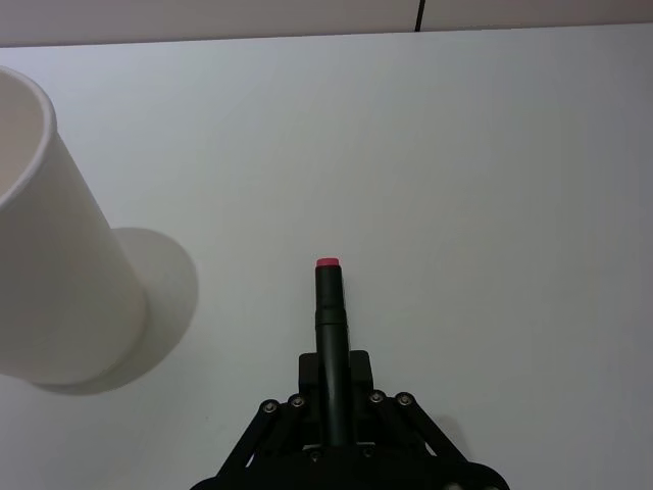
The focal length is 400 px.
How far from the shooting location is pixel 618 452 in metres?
0.18

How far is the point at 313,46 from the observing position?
0.34 metres

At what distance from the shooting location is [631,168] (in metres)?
0.27

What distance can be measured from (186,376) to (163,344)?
21 mm

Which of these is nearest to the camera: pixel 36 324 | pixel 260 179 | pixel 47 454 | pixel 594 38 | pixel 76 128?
pixel 36 324

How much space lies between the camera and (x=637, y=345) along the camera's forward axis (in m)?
0.21

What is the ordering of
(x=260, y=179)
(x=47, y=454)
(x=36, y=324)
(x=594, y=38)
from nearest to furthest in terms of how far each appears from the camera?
(x=36, y=324) < (x=47, y=454) < (x=260, y=179) < (x=594, y=38)

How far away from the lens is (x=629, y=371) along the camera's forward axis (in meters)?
0.20

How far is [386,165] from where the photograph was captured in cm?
26.6

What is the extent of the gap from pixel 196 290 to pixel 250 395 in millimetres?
64

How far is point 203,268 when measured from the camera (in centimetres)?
22.5

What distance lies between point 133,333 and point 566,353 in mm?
220

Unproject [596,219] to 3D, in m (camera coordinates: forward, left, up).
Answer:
(0.247, -0.169, 0.016)

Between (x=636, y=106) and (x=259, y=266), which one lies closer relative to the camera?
(x=259, y=266)

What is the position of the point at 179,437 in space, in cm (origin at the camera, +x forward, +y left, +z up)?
(18.2, 6.7, -8.8)

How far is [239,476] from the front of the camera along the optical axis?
0.12 meters

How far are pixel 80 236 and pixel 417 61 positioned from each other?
11.24 inches

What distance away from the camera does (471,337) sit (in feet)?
0.69

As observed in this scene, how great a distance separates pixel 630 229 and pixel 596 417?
121 millimetres

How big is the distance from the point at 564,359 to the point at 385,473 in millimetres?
143

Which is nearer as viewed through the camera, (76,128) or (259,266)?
(259,266)

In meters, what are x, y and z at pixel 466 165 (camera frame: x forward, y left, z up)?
(0.267, -0.095, 0.053)

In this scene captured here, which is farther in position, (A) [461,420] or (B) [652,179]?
(B) [652,179]
